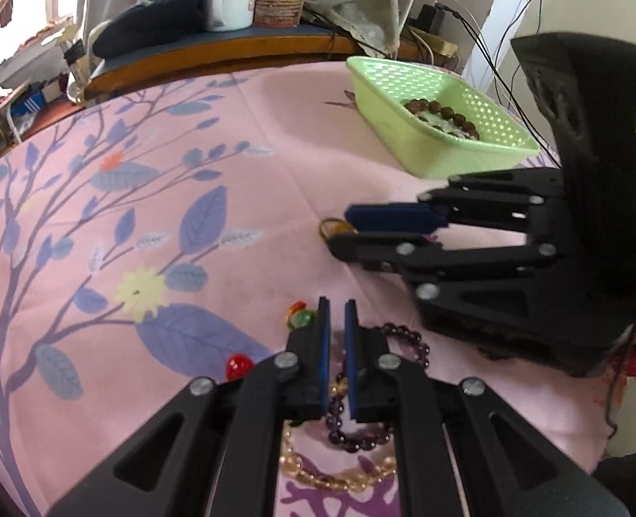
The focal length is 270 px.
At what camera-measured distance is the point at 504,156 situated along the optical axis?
177mm

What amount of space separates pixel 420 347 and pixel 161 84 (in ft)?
1.268

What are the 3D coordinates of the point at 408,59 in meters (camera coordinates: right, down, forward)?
(0.168, -0.382, 0.399)

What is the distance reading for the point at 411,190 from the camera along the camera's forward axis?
193 mm

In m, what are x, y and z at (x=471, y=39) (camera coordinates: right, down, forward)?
(0.313, -0.452, 0.357)

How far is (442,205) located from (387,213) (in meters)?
0.031

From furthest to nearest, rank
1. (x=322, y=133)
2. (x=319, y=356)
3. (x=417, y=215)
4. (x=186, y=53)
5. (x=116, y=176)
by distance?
(x=186, y=53)
(x=322, y=133)
(x=116, y=176)
(x=417, y=215)
(x=319, y=356)

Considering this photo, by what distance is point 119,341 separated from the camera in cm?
10.7

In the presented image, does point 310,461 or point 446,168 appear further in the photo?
point 446,168

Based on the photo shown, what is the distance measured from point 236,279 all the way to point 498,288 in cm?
12.0

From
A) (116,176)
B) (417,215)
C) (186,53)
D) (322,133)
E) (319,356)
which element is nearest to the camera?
(319,356)

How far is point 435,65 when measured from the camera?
1.396 ft

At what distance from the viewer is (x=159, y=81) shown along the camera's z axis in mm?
265

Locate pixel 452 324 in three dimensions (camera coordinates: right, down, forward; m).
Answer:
(0.046, 0.024, 0.084)

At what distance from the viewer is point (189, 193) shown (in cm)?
16.3

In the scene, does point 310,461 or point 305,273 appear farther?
point 305,273

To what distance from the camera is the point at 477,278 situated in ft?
0.292

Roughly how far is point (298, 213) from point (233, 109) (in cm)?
15.4

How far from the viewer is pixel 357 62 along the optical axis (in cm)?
22.2

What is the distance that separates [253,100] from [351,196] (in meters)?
0.167

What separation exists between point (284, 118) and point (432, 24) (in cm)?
46.1

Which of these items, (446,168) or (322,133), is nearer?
(446,168)

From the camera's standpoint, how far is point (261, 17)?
29.9 centimetres
